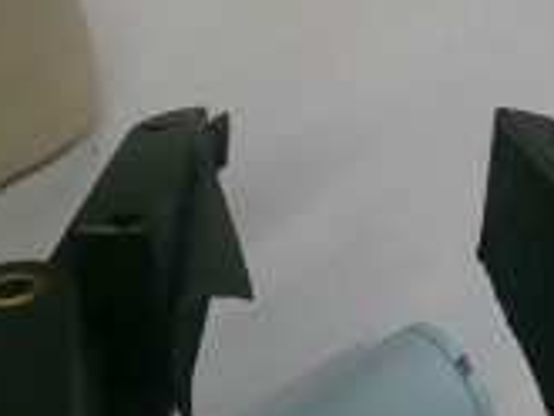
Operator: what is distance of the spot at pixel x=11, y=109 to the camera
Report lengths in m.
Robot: It's roughly 0.164 metres from the lens.
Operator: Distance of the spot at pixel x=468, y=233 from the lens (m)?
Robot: I'd estimate 0.187 metres.
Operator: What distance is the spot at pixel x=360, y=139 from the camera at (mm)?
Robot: Roughly 200 millimetres.
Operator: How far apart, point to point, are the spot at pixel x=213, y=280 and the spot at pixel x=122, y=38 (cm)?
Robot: About 13.9 centimetres.
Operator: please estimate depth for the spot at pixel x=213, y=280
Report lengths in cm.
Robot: Roughly 9.4 centimetres.
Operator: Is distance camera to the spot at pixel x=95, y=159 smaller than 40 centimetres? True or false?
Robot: True
